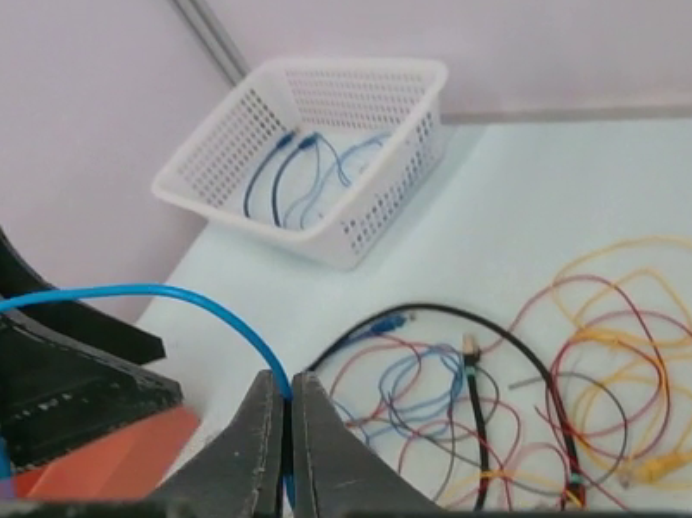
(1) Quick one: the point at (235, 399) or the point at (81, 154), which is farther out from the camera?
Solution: Probably the point at (81, 154).
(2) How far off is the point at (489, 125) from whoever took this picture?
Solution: Somewhere near 796 mm.
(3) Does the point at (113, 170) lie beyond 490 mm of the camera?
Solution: yes
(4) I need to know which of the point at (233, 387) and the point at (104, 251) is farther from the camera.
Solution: Looks like the point at (104, 251).
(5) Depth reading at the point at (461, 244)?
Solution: I'd say 693 mm.
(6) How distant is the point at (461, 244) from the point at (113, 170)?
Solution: My estimate is 476 mm.
